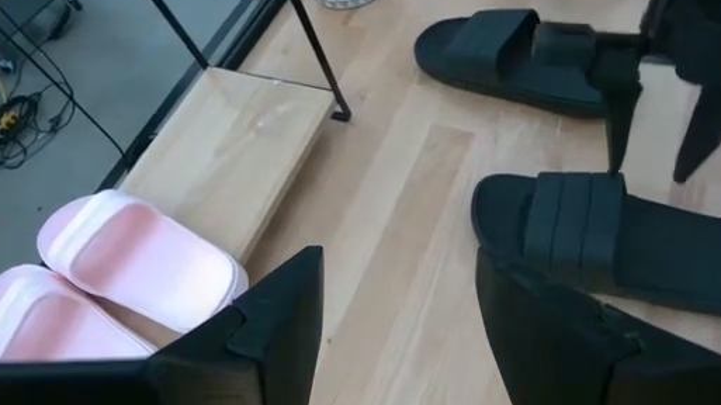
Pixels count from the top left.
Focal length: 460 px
* **depth at the spot at pixel (155, 168):** 52.3 cm
* **depth at the spot at pixel (160, 287):** 40.0 cm
* **Euclidean distance the spot at pixel (442, 293) to the spot at pixel (92, 187):** 185.6 cm
* **depth reading for the spot at pixel (442, 293):** 42.1 cm
* **sensor-to-spot at pixel (298, 318) distance:** 7.8 cm
* **the spot at pixel (155, 168) distance from the spot at pixel (298, 318):** 50.3 cm
* **distance camera to the spot at pixel (37, 228):** 181.3 cm
